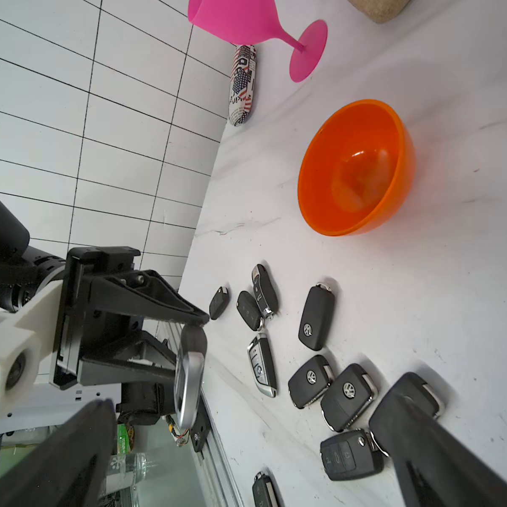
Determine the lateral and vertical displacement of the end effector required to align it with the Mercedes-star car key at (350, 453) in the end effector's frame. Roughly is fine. 9 cm right and 18 cm down.
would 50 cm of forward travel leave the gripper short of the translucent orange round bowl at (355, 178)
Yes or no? No.
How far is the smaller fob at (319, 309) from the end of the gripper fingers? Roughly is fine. 23 cm.
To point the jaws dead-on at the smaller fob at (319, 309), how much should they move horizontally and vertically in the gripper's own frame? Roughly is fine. 8 cm right and 10 cm down.
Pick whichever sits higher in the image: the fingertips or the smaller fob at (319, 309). The smaller fob at (319, 309).
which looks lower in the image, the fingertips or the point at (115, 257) The fingertips.
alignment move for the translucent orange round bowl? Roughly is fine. 11 cm right and 2 cm up.
